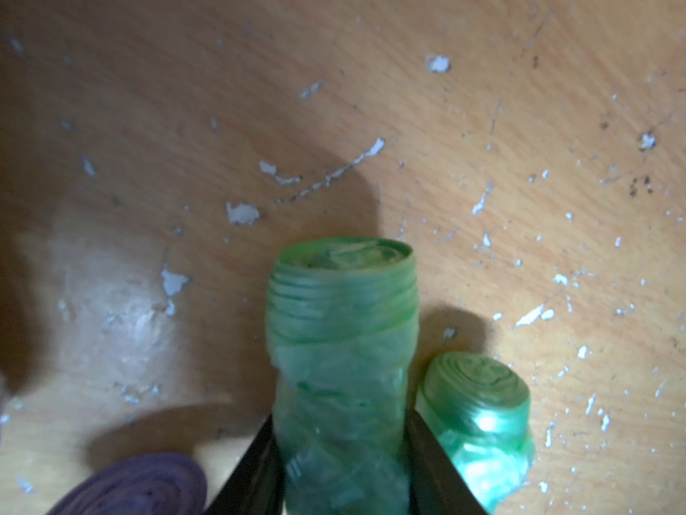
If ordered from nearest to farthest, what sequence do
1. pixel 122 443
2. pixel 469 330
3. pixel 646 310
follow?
pixel 122 443 → pixel 469 330 → pixel 646 310

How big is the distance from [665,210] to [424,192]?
12.9 cm

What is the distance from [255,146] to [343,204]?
28mm

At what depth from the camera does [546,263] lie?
0.395 feet

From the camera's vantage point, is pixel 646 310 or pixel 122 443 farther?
pixel 646 310

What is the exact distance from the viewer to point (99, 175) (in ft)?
0.219

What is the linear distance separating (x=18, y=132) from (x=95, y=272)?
0.031 m

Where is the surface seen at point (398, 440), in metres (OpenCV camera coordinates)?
(0.014, 0.042, 0.071)

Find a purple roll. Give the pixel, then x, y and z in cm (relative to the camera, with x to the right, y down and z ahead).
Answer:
[140,485], at (-5.9, 6.2, 8.2)

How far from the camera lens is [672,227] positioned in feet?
0.463

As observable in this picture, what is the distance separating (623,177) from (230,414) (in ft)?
0.570

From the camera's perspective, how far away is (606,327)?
146mm

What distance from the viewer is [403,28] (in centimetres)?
7.9

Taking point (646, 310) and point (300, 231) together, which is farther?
point (646, 310)

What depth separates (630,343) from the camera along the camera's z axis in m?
0.157

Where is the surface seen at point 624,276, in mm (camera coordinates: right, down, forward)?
(135, 8, 139)

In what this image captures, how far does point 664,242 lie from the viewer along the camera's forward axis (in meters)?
0.142

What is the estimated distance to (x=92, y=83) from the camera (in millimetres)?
62
